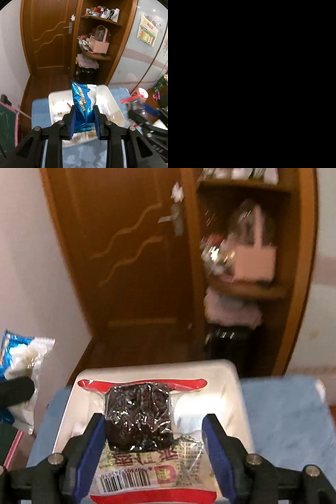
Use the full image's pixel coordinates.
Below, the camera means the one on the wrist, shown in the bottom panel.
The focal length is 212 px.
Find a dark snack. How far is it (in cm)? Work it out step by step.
Location: (139, 421)
Edges: (105, 420), (169, 416)
Size in the image = sqrt((169 - 105)^2 + (420 - 416)^2) = 64 px
Physical size ≈ 3.7 cm
Depth = focal length * physical size / size in the image = 212 * 3.7 / 64 = 12.3 cm
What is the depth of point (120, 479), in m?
0.11
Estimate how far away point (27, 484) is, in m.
0.06
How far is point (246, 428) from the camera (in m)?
0.28
